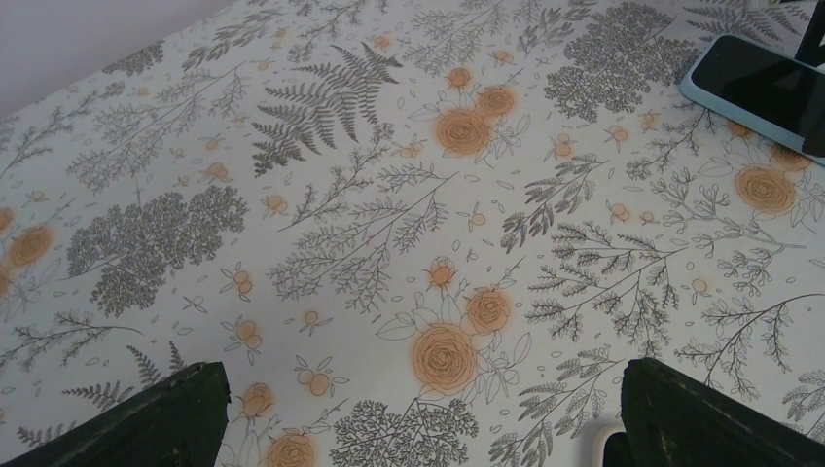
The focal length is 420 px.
* **the blue phone case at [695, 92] distance (gripper tips):** 348 mm
* **the dark phone distance (gripper tips):** 381 mm
